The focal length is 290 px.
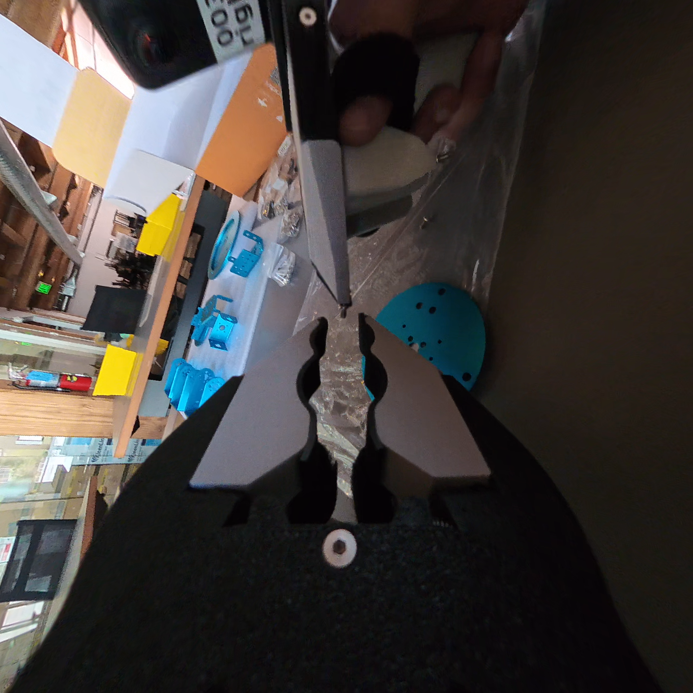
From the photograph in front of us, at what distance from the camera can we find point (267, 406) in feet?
0.27

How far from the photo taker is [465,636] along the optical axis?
0.04m

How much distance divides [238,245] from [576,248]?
42.8cm

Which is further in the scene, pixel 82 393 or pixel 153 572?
pixel 82 393

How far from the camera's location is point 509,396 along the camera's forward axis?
0.13 meters

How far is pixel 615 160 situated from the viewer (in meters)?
0.12

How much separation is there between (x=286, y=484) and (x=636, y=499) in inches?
4.33

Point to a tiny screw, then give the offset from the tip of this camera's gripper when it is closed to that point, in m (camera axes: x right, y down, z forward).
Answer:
(343, 310), offset (-0.001, -0.003, -0.013)

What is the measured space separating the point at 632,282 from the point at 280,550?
0.14 meters

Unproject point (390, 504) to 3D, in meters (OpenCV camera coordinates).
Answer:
(0.023, 0.084, 0.154)

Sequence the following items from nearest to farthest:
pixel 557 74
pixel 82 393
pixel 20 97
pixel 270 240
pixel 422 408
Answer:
1. pixel 422 408
2. pixel 557 74
3. pixel 270 240
4. pixel 20 97
5. pixel 82 393

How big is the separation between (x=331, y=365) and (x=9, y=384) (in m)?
2.69

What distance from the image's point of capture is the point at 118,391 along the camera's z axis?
1.22 meters

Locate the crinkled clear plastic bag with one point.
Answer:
(393, 262)

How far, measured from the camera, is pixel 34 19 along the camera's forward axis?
437.6 centimetres

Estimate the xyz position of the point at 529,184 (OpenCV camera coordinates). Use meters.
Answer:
(0.089, -0.079, 0.142)

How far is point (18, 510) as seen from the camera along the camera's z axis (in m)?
2.99

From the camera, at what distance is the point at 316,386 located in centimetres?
10.6

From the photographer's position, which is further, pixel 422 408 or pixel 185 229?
pixel 185 229

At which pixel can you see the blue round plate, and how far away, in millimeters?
(435,334), 157 millimeters
